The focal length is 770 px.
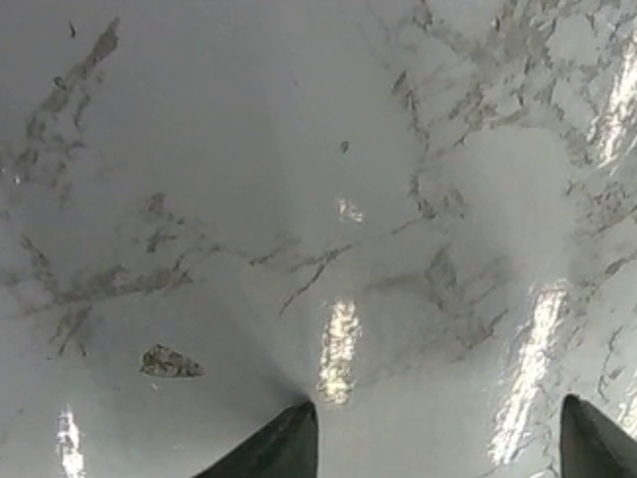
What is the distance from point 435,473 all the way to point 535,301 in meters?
0.05

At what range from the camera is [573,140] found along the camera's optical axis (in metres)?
0.12

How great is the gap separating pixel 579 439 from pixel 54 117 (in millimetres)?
92

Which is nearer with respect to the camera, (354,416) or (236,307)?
(236,307)

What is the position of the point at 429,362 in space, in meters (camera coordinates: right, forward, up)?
(0.022, 0.148, -0.024)

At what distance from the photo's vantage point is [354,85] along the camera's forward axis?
0.365 feet

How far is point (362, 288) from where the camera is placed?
134mm

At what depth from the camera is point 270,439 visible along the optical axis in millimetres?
121

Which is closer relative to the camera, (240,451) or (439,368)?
(240,451)

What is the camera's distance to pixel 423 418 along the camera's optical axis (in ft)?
0.52

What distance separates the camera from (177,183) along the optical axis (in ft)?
0.38

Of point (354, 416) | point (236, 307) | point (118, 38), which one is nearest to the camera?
point (118, 38)

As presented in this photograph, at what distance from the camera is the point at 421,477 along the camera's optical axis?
0.17 meters

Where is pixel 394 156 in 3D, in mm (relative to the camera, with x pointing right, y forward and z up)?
(12, 119, 12)

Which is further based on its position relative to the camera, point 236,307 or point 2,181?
point 236,307

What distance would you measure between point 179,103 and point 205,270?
0.03 metres

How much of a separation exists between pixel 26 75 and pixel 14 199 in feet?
0.06

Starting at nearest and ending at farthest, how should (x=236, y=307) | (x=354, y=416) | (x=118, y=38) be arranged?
(x=118, y=38) → (x=236, y=307) → (x=354, y=416)

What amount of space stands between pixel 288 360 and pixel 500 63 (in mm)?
63

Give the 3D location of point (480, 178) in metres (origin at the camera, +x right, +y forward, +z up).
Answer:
(0.026, 0.125, 0.010)

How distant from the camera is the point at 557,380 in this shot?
0.528 ft

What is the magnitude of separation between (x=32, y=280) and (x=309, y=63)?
0.05 meters

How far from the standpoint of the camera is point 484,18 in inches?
4.30
